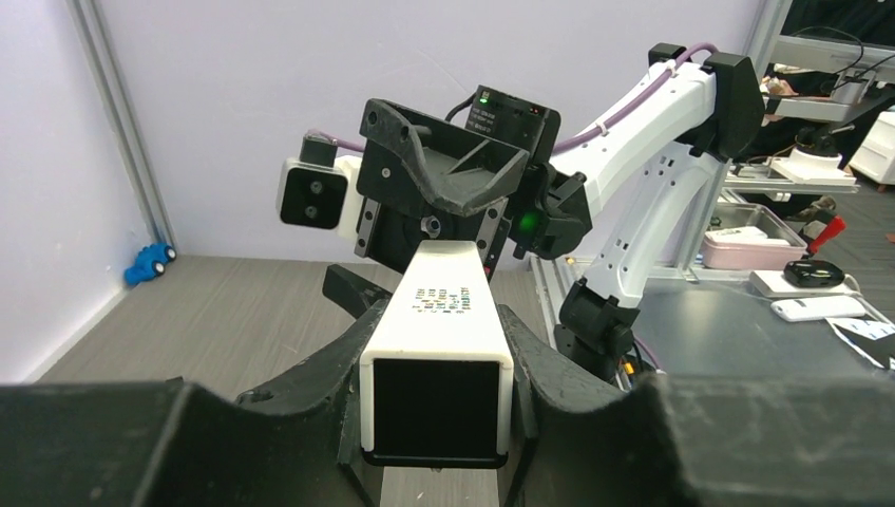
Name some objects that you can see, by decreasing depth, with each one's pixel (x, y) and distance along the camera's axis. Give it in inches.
pink plastic bin: [719, 256]; 34.6 in
red plastic object: [837, 225]; 33.8 in
blue toy: [151, 261]; 31.9 in
white handheld device: [833, 306]; 29.9 in

